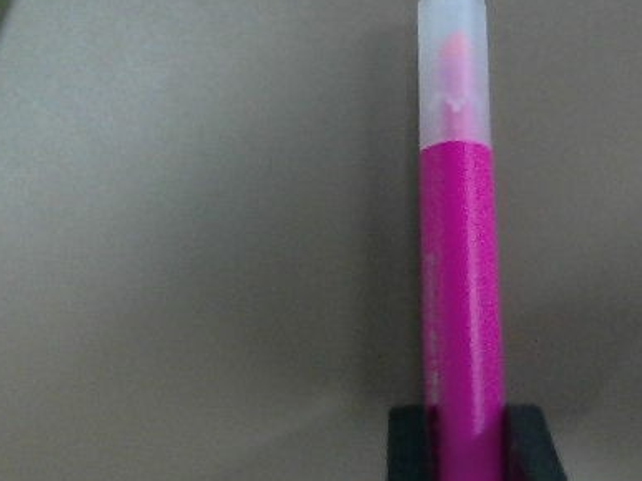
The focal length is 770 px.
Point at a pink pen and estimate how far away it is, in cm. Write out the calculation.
Pixel: (458, 226)
Opposite edges: (423, 284), (496, 281)
Size in the image = √((496 − 423)² + (284 − 281)²) = 73 px
Real size ≈ 1.5 cm
Depth = focal length × real size ÷ size in the image = 770 × 1.5 ÷ 73 = 15.8 cm
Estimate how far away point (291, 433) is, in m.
0.167
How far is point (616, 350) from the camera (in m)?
0.162
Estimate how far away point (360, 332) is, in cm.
17.0
